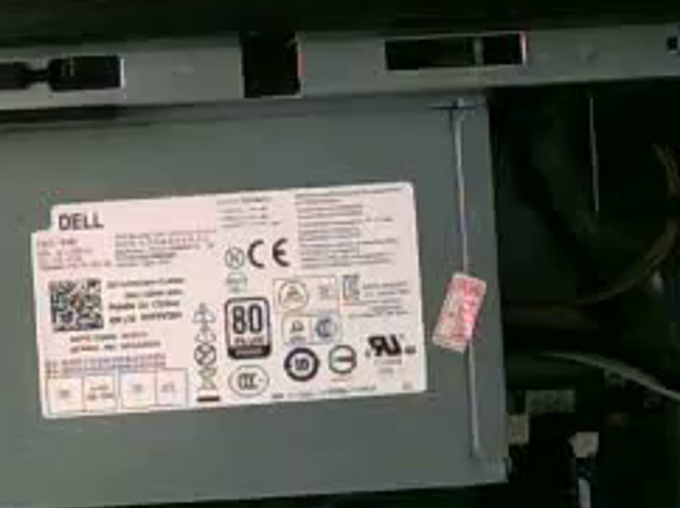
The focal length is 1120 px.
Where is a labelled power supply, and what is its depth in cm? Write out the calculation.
Position in the image: (189, 312)
Edges: (143, 122), (164, 500)
Size in the image = √((164 − 143)² + (500 − 122)²) = 379 px
Physical size ≈ 7.6 cm
Depth = focal length × physical size ÷ size in the image = 1120 × 7.6 ÷ 379 = 22.5 cm
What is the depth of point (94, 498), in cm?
22.2
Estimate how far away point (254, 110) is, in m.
0.223
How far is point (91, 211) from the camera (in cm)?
22.3
